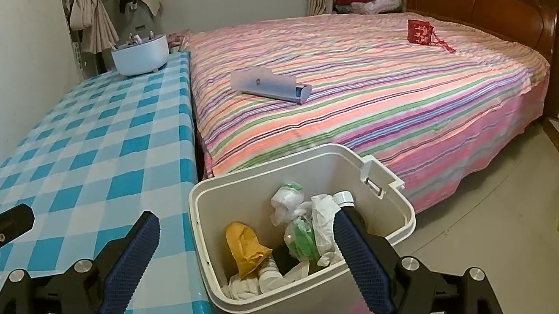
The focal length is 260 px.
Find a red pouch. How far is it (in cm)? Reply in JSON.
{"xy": [421, 31], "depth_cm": 79.2}
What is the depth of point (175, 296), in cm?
19.4
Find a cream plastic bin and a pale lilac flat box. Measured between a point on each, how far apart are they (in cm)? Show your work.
Cream plastic bin: pixel (305, 295), depth ≈ 19.2 cm
Pale lilac flat box: pixel (268, 86), depth ≈ 47.1 cm
Gap across the image ≈ 23.7 cm
Depth gap = 47.1 − 19.2 = 27.9 cm
Straight-line distance = √(gap across the image² + depth gap²) = √(23.7² + 27.9²) = 36.6 cm
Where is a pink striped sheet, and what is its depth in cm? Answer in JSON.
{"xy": [394, 100], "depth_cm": 45.6}
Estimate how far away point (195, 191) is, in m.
0.302
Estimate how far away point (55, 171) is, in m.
0.400
